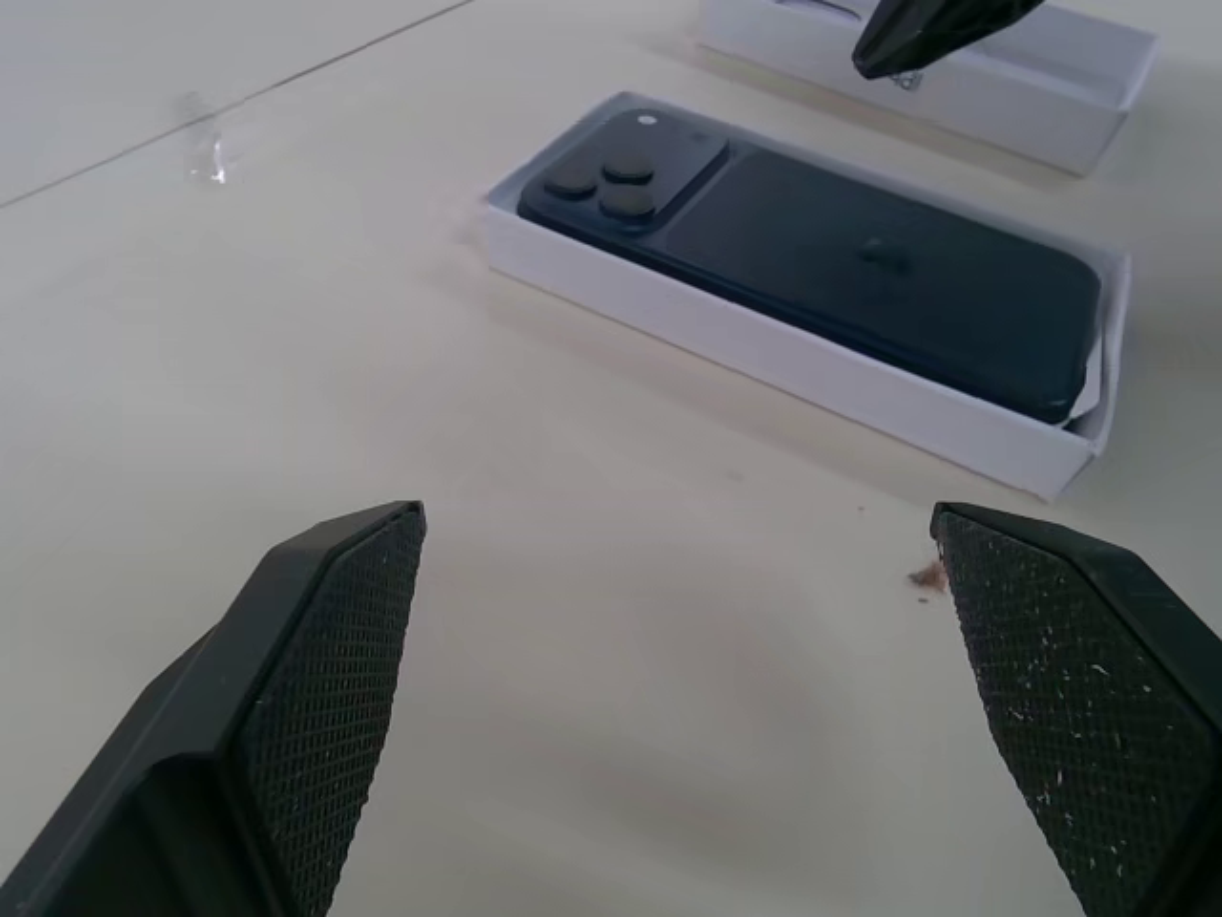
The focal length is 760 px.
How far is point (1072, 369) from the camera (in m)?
0.19
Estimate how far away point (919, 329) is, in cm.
19.2
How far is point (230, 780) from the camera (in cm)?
5.5
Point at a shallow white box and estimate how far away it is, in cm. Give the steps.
Pixel: (774, 348)
Opposite edges: (522, 167), (1116, 390)
Span in pixels = sqrt((1116 - 522)^2 + (390 - 167)^2) = 634 px
Real span ≈ 18.2 cm
Distance from the camera = focal length * real span / span in pixels = 760 * 18.2 / 634 = 21.8 cm
